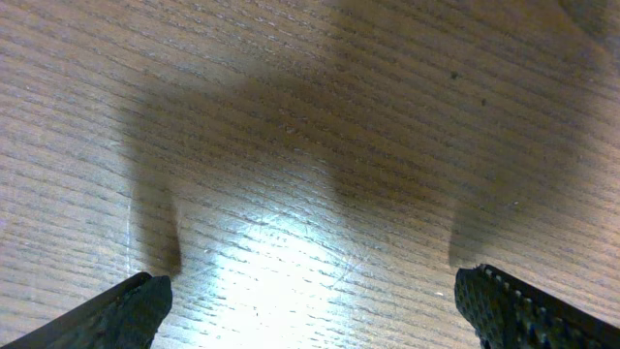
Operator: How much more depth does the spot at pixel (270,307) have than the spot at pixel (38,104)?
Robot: Estimated 23 millimeters.
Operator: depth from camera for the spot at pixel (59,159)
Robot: Its depth is about 89 millimeters.
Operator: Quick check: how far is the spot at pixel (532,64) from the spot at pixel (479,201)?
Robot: My estimate is 42 millimeters.
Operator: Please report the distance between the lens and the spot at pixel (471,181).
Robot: The depth is 97 millimeters.
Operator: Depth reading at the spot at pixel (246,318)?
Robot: The depth is 108 millimeters.
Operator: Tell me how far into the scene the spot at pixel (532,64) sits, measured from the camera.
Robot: The spot at pixel (532,64) sits about 88 millimeters away.
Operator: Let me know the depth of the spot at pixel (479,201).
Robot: About 99 millimeters.
